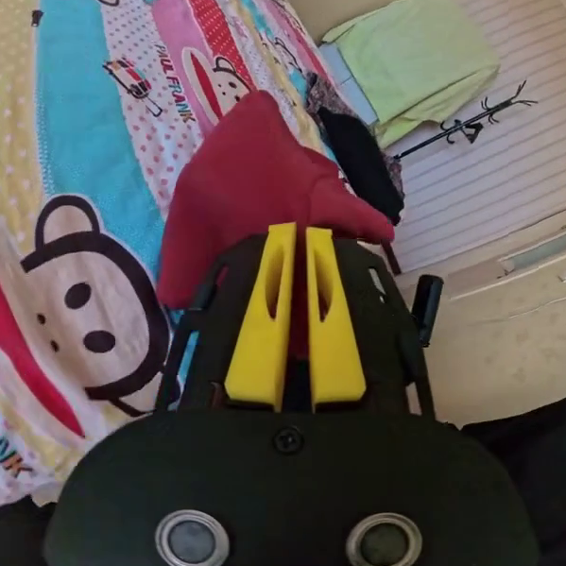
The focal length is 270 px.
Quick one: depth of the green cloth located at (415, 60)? Approximately 137.1 cm.
